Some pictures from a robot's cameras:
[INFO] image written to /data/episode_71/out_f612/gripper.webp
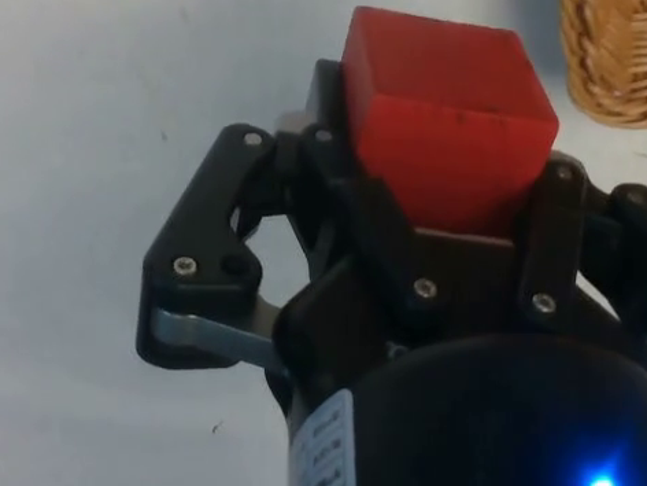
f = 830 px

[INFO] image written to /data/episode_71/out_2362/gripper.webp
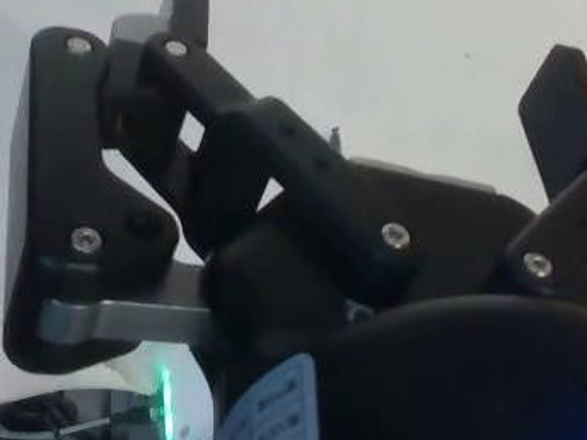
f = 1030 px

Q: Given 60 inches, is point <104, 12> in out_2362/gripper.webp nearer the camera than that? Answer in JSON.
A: {"estimate": true}
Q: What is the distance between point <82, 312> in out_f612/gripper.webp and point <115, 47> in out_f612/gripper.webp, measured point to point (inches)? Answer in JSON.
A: {"estimate_in": 7.4}
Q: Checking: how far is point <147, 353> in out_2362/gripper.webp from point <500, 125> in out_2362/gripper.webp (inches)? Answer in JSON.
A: {"estimate_in": 13.1}
